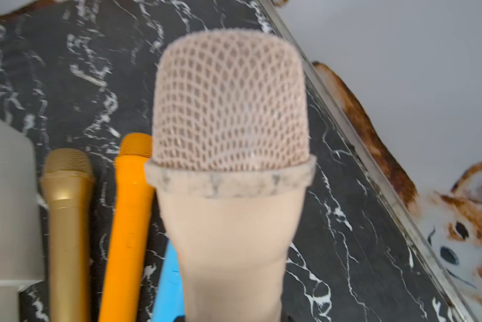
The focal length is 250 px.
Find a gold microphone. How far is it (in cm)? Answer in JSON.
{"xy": [68, 268], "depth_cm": 23.5}
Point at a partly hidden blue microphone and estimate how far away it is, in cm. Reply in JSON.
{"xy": [165, 299], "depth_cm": 22.5}
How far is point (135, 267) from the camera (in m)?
0.241
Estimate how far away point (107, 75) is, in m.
0.342
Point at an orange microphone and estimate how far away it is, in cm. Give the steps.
Position in the image: (120, 268)
Edge pixels: (106, 268), (142, 272)
Apparent size = sqrt((142 - 106)**2 + (272 - 268)**2) = 36 px
Physical size ~ 3.3 cm
Distance = focal length * physical size / apparent size = 250 * 3.3 / 36 = 22.9 cm
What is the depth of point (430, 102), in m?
0.254
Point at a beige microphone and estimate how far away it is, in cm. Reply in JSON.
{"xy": [229, 210], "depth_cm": 5.7}
